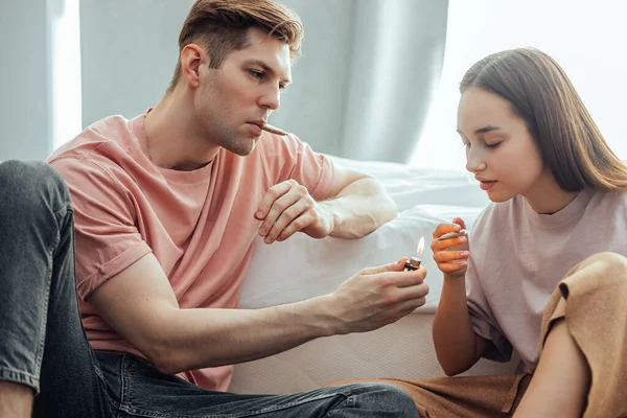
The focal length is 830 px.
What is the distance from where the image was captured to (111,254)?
1317 millimetres

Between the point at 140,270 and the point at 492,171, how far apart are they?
24.1 inches

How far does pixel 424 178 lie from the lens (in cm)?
210

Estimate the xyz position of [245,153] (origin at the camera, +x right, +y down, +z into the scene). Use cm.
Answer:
(-13, -10, 156)

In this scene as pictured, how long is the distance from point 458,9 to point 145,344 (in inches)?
87.2

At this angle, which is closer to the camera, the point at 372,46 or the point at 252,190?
the point at 252,190

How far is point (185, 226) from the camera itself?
154 cm

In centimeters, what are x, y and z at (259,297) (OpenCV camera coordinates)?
(-11, 18, 166)

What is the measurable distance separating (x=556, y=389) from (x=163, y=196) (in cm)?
76

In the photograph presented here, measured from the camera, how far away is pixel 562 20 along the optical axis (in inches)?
118

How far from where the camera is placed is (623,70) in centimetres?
301

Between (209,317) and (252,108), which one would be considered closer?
(209,317)

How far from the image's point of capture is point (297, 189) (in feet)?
5.08

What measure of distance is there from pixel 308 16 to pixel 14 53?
1.10 m

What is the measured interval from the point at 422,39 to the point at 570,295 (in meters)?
2.13

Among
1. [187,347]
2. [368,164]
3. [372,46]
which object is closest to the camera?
[187,347]

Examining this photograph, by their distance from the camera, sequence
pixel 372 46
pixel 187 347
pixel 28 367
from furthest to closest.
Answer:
pixel 372 46
pixel 187 347
pixel 28 367

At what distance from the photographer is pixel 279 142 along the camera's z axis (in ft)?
5.69

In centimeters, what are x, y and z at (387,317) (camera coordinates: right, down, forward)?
(12, 17, 131)

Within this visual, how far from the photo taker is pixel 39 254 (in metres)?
1.10

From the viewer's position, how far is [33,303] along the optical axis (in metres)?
1.09

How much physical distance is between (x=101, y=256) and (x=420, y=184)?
0.96m

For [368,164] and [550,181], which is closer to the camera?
[550,181]
